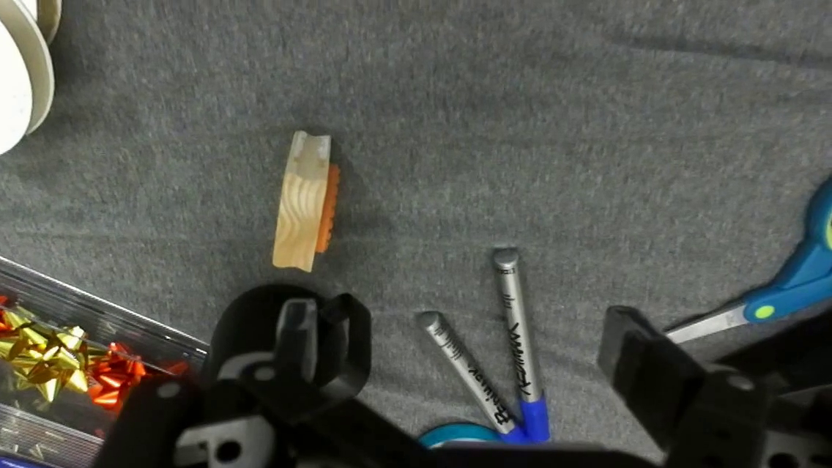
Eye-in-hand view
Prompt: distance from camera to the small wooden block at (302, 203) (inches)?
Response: About 9.7 inches.

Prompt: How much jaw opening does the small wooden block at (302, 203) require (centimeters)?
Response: My estimate is 2.7 centimeters.

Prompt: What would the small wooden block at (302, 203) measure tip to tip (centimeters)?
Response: 6.8 centimeters end to end.

